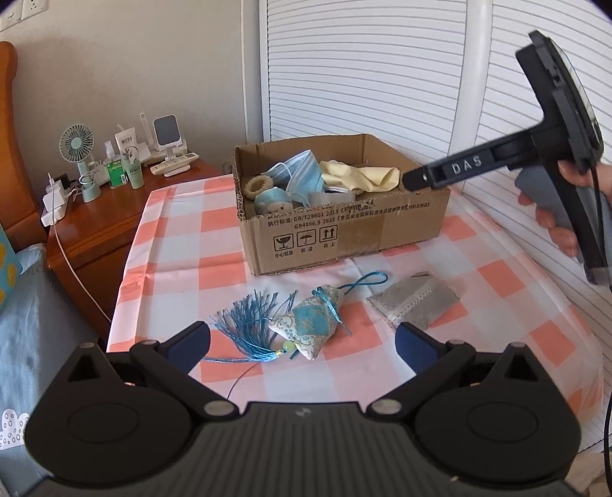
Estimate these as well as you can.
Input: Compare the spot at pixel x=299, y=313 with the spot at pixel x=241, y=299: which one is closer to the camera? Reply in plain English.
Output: The nearer one is the spot at pixel x=299, y=313.
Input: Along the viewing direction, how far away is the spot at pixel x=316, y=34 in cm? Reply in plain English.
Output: 62.5cm.
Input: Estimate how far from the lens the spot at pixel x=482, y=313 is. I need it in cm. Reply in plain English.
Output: The camera is 26.3cm from the spot at pixel x=482, y=313.
